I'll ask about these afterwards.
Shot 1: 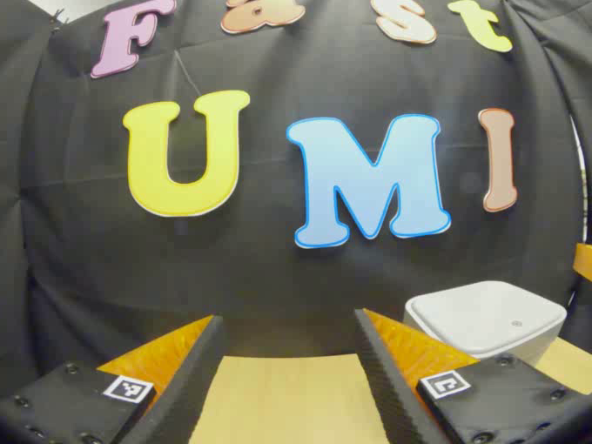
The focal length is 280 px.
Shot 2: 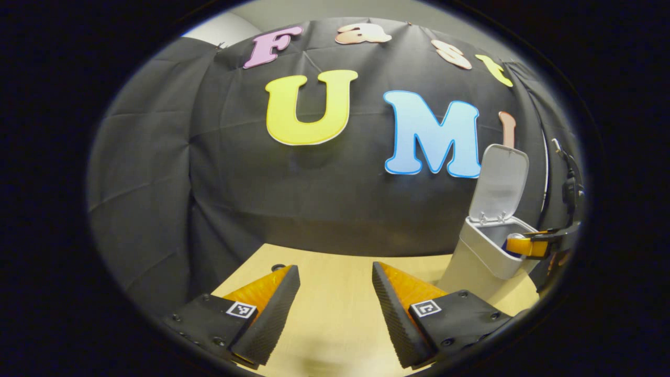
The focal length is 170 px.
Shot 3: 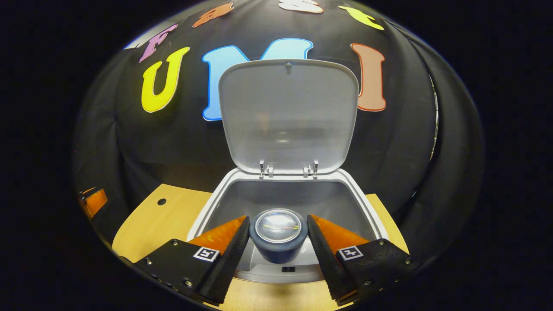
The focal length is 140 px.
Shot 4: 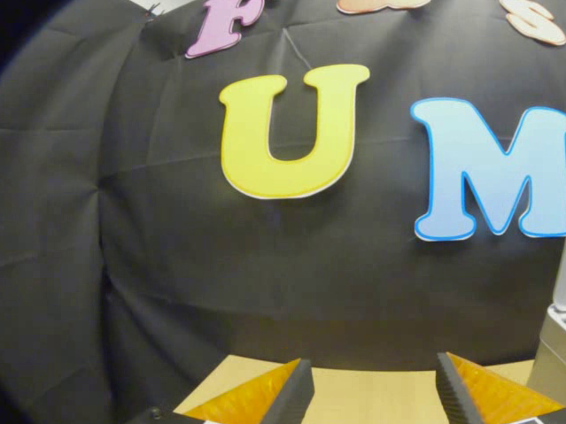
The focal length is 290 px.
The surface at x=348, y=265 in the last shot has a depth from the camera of 548 millimetres.
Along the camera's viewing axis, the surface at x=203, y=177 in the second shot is 631 millimetres out.
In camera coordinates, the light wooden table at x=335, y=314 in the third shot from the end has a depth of 350 millimetres.
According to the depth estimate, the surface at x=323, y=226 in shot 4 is 562 millimetres from the camera.
